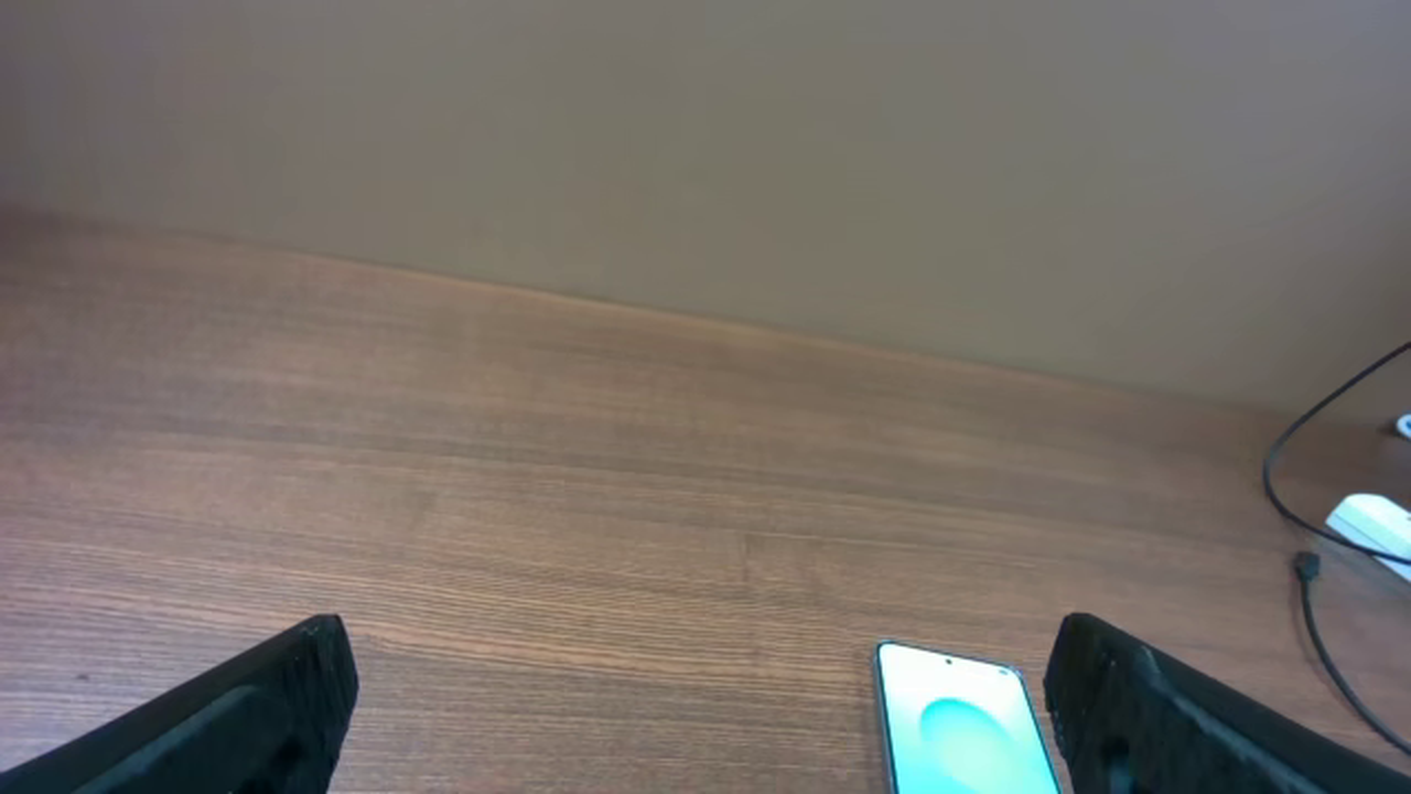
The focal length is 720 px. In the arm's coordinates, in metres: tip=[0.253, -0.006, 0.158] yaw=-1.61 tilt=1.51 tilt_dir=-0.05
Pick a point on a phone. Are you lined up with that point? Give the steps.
Phone: pixel (957, 715)
Spot straight below the gripper: below the picture
Gap right in the picture ≈ 0.147 m
Gap up in the picture ≈ 0.134 m
Picture right, in the arm's axes = (cos(yaw), sin(yaw)) = (cos(-1.61), sin(-1.61)) = (-0.039, -0.999)
Picture up, in the arm's axes = (-sin(yaw), cos(yaw)) = (0.999, -0.039)
Move = gap right · picture right + gap up · picture up = 0.147 · (-0.039, -0.999) + 0.134 · (0.999, -0.039) = (0.128, -0.152) m
Goal = tip + move = (0.253, -0.006) + (0.128, -0.152) = (0.381, -0.158) m
Distance to move = √(0.128² + (-0.152)²) = 0.199 m
Lined up (within 0.02 m)? 0.199 ≥ 0.02, so no
